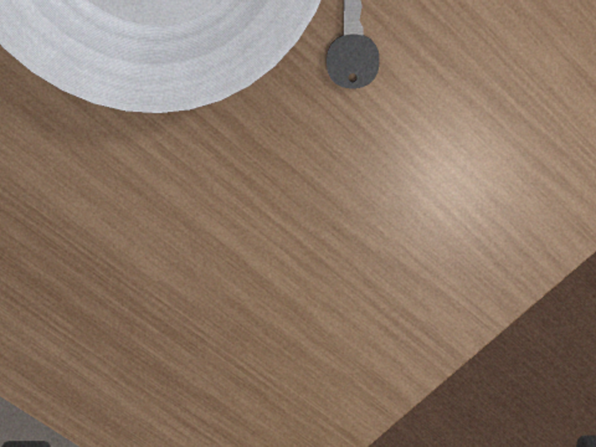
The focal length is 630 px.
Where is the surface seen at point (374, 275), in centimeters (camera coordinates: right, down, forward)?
(3.9, 2.6, 31.9)

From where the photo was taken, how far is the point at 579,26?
0.890ft

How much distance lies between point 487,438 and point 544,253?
1.285 metres

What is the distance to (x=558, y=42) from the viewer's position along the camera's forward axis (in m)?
0.274

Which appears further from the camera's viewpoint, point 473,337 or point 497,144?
point 473,337

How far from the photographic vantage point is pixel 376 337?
0.333 meters

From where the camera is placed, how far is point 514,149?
0.293m

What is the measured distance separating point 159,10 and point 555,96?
181 millimetres

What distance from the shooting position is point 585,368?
4.510ft

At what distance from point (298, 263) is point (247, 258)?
0.085ft

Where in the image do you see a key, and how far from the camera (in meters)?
[353,51], 0.276 meters

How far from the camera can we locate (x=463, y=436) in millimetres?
1455

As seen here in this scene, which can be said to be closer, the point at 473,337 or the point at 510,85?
the point at 510,85

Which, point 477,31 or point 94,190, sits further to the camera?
point 94,190

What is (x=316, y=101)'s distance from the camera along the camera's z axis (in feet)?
0.943

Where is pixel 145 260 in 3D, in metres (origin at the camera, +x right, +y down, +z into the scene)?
(-0.077, 0.019, 0.320)

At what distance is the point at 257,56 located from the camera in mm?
262

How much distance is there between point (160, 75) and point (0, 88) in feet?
0.261
